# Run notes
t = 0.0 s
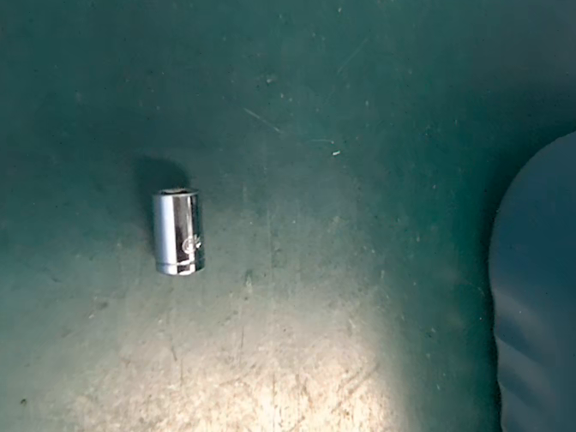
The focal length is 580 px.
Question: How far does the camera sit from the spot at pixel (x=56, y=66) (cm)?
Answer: I'd say 14.8 centimetres.

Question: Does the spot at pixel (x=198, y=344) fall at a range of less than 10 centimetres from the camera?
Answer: no

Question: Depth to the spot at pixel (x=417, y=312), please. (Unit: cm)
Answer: Its depth is about 19.2 centimetres.

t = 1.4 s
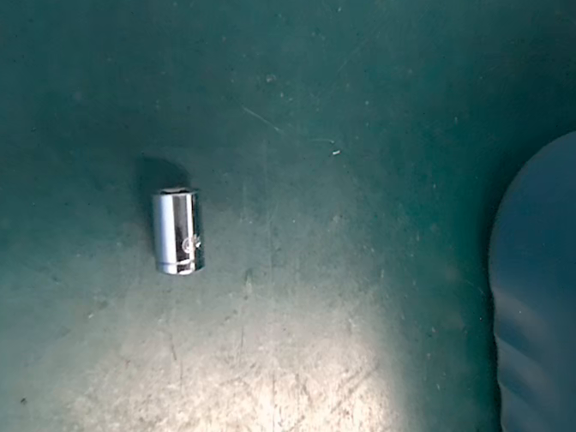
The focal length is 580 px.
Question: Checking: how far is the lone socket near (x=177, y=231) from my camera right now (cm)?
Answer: 15.6 centimetres.

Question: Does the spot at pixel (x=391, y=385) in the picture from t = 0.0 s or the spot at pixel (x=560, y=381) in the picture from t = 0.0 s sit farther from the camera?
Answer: The spot at pixel (x=391, y=385) in the picture from t = 0.0 s, it's more distant.

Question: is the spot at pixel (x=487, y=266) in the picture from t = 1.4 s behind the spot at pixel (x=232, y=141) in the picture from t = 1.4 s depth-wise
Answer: yes

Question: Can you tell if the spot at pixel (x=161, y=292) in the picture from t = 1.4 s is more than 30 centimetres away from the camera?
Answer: no

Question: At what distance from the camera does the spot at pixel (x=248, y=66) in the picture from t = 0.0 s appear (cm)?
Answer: Somewhere near 16.1 centimetres.

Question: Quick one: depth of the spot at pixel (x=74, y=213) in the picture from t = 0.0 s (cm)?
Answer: 15.7 centimetres, roughly.

